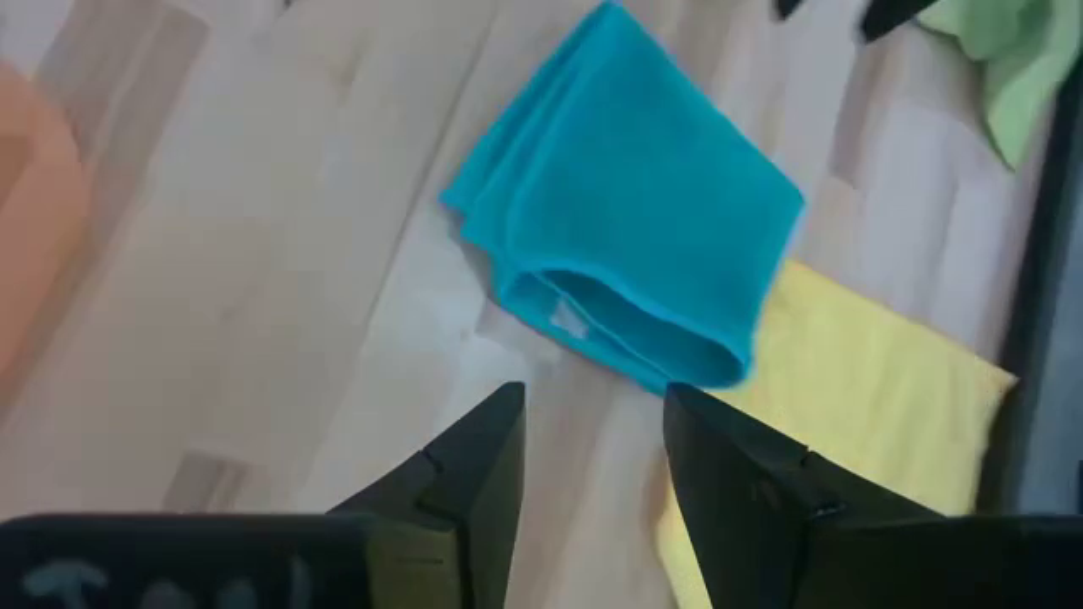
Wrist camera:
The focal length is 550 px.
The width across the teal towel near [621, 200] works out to 16 cm.
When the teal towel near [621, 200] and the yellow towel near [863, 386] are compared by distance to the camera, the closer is the teal towel.
